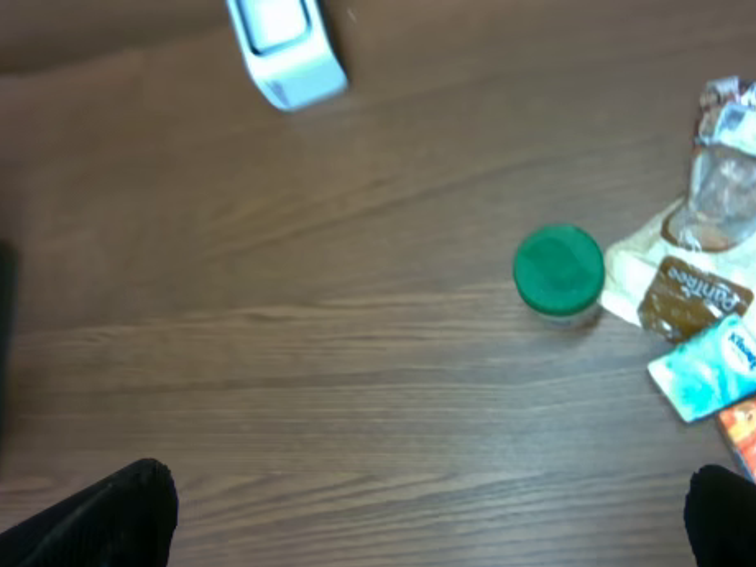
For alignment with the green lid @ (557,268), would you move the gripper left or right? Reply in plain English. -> From the hand's current position, the green lid @ (557,268) is to the right.
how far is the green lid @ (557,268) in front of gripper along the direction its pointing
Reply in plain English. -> The gripper's remaining advance to be level with the green lid @ (557,268) is 28.4cm.
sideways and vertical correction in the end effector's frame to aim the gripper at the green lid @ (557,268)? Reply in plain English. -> In the gripper's own frame, pointing the fingers straight at the green lid @ (557,268) calls for a shift of 8.7cm to the right and 7.2cm down.
